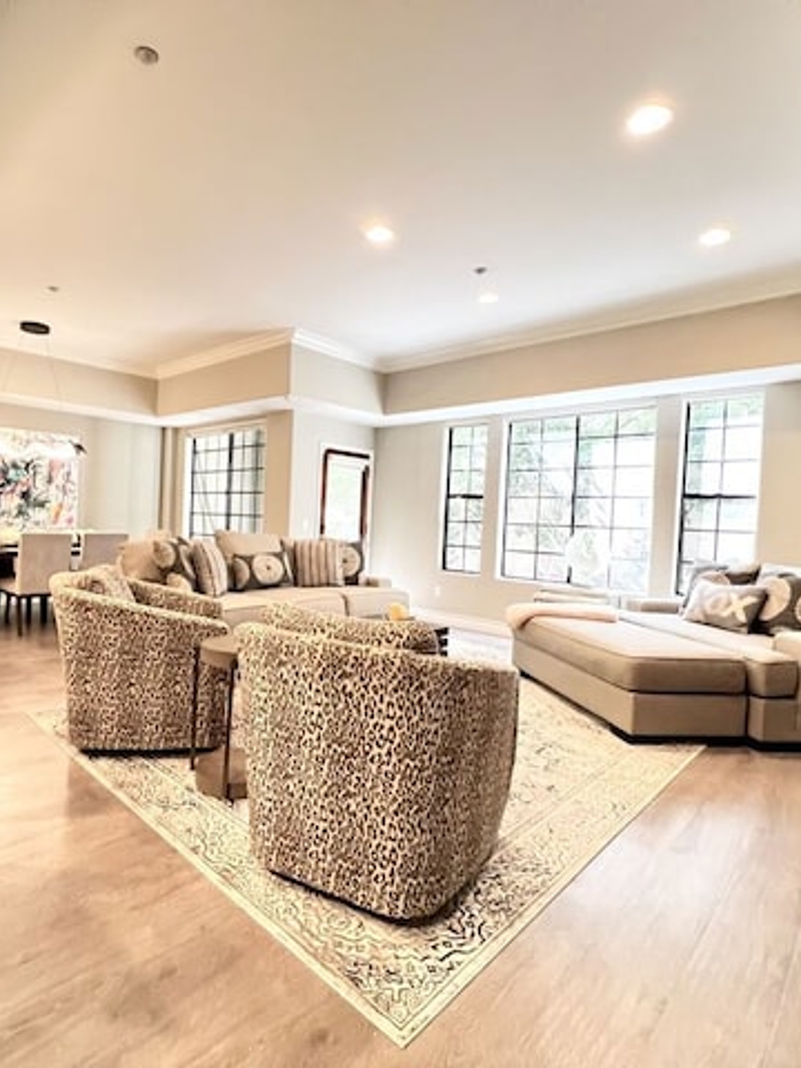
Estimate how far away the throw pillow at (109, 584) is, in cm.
305.0
